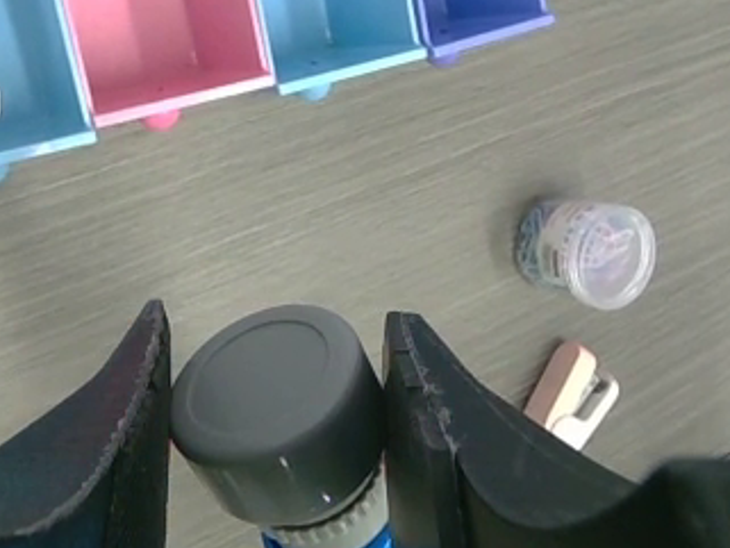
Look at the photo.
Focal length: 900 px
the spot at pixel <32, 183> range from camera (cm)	38.1
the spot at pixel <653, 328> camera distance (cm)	61.6
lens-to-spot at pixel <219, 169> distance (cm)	42.6
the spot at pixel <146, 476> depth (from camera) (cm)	10.0
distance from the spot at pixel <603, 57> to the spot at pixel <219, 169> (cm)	26.0
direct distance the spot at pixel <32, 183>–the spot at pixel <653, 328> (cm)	41.9
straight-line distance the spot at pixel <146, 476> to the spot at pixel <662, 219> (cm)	55.0
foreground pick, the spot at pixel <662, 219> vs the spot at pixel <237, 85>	spot at pixel <237, 85>
